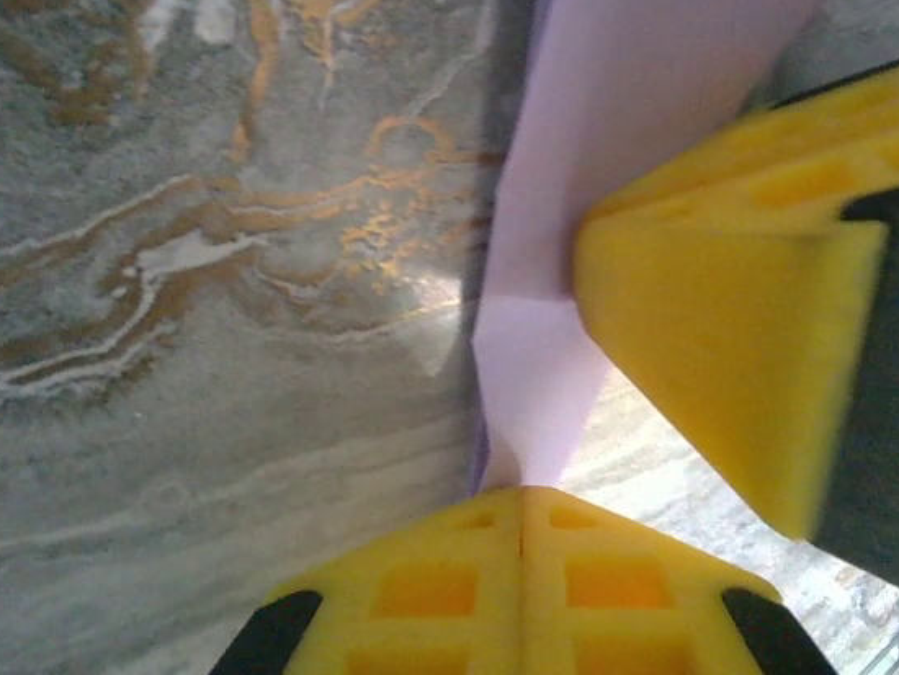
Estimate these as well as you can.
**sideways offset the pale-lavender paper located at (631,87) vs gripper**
right: 14 mm

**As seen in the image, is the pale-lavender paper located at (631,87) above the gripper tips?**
yes

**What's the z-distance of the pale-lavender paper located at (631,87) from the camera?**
83 mm

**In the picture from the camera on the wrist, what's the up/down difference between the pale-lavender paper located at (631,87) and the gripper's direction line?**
up: 59 mm

